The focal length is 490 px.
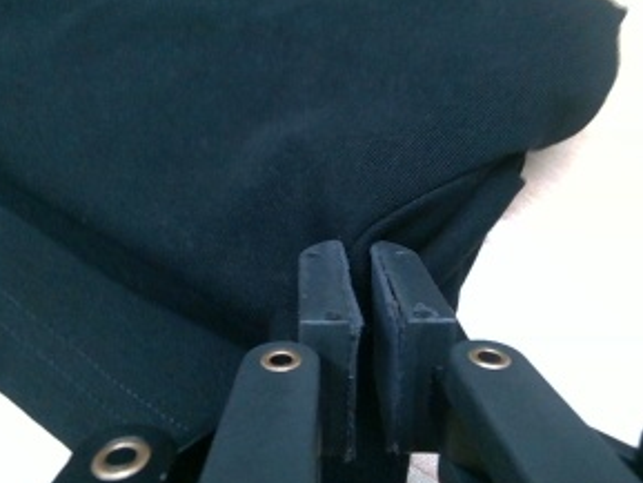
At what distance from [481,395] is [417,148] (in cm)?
7.4

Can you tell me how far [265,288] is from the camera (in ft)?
0.371

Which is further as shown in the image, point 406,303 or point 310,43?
point 310,43

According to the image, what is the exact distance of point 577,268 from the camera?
0.468 feet

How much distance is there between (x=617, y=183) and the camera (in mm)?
158

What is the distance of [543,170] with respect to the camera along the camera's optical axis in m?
0.158

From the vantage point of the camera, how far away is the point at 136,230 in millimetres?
128

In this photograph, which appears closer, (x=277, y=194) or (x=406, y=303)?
(x=406, y=303)

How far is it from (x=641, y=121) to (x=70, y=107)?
0.196m

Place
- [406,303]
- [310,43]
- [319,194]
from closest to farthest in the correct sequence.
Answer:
1. [406,303]
2. [319,194]
3. [310,43]

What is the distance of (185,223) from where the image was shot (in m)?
0.124

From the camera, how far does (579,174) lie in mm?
159

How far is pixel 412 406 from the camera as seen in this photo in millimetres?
77

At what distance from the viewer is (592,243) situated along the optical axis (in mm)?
147

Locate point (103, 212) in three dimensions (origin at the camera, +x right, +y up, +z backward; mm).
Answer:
(-61, 8, -134)

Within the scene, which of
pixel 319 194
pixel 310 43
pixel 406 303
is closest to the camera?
pixel 406 303

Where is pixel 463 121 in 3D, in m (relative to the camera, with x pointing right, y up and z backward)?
(0.036, 0.031, -0.125)

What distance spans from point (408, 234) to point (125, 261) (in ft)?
0.257

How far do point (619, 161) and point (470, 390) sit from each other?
13.6 centimetres

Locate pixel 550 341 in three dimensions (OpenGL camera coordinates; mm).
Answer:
(62, -27, -132)

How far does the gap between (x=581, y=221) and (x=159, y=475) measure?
0.142 m

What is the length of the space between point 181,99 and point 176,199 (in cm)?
4.2
